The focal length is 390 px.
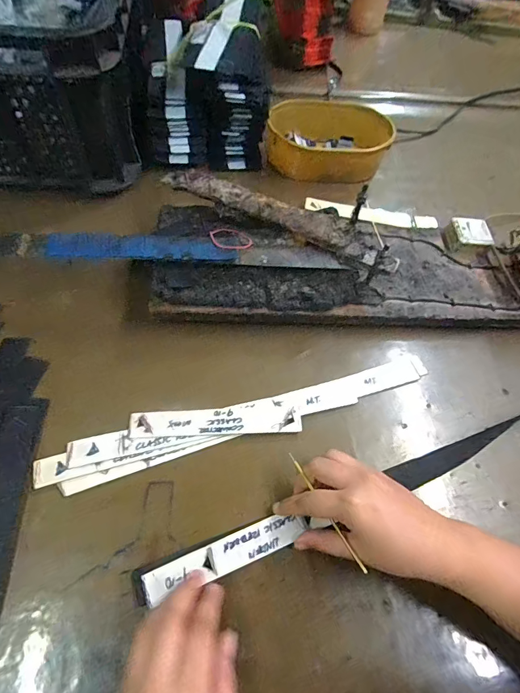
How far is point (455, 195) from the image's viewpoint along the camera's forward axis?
0.644 m

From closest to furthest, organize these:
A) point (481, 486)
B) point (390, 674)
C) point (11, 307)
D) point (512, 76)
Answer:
point (390, 674), point (481, 486), point (11, 307), point (512, 76)

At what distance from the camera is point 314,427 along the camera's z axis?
0.387 m

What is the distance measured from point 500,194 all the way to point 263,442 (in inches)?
22.44

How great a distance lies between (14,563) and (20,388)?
0.508ft

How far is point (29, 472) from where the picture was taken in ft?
1.122

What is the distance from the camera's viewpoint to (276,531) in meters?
0.331

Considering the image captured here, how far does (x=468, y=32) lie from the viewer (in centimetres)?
103.3

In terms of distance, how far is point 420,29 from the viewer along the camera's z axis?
1.057 m

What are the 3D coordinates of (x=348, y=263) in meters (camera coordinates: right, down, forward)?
(0.097, -0.091, 0.423)

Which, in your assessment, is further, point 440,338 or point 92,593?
point 440,338

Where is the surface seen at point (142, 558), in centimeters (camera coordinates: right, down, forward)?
(-9.8, 17.6, 32.0)

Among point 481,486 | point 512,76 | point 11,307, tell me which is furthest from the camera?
point 512,76

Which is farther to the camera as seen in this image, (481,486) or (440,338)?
(440,338)

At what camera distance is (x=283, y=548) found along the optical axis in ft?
1.073

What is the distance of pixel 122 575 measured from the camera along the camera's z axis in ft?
1.028

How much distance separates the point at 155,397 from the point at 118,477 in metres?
0.090

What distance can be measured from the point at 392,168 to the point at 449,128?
195mm

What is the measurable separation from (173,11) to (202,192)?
0.598 meters

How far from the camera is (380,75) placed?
45.60 inches

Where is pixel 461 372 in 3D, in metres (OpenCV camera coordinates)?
(0.228, 0.029, 0.438)

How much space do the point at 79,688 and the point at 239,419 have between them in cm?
22.8

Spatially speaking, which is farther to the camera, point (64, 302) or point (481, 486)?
point (64, 302)
